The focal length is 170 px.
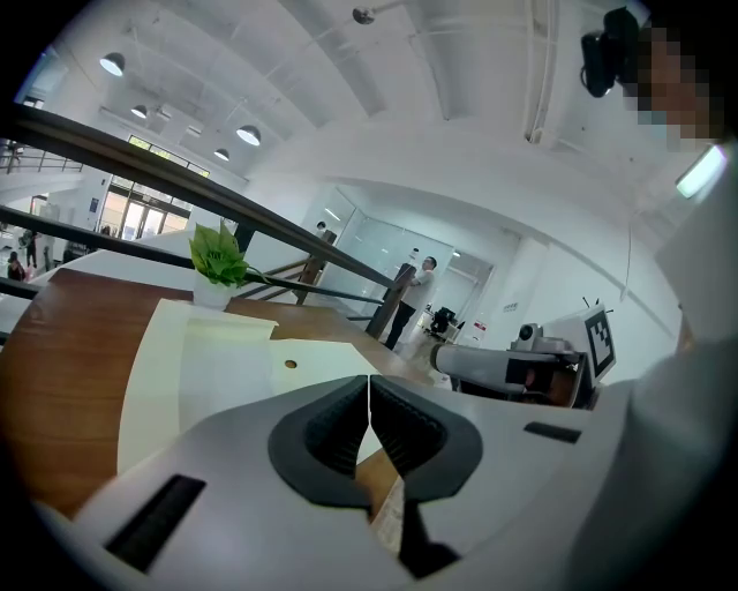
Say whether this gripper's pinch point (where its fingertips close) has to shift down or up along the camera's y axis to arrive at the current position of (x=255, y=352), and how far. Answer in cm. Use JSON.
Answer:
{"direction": "down", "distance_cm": 6.9}

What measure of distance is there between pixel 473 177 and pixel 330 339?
2324 millimetres

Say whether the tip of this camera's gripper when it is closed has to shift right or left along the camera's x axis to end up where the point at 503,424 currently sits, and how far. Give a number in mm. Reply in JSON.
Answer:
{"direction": "right", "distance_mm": 40}

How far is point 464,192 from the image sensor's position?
1690 mm

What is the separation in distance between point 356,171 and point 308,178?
1263 millimetres

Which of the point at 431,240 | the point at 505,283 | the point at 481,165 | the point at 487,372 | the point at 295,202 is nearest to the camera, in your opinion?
the point at 487,372

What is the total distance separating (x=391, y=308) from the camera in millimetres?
1757

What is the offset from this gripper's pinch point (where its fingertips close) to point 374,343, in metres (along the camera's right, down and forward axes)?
(0.017, 0.159, 0.611)

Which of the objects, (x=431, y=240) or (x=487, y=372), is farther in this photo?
(x=431, y=240)

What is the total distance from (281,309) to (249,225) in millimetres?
295

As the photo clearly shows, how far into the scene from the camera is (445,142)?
186.2 cm

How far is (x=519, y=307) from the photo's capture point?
1573mm

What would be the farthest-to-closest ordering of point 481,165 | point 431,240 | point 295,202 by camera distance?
point 431,240 → point 295,202 → point 481,165

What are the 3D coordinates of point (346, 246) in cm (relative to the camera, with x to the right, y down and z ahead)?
(-57.5, -125.0, 451.8)

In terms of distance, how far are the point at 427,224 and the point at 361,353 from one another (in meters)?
3.719

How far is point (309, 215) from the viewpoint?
326.9 centimetres

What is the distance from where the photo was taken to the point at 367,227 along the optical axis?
438.9 centimetres

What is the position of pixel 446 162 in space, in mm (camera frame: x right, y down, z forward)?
(1011, -1690, 1819)

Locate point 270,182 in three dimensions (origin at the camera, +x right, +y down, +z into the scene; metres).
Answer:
(-2.528, -2.862, 3.723)

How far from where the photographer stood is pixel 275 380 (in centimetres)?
28.0

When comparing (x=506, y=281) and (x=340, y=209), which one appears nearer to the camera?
(x=506, y=281)

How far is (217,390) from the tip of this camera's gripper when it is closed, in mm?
266

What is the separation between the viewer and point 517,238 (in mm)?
2793

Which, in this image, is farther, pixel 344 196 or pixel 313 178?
pixel 344 196

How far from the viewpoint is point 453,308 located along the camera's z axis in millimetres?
4137

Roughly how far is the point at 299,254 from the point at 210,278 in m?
2.369

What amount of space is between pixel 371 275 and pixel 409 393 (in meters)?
1.133
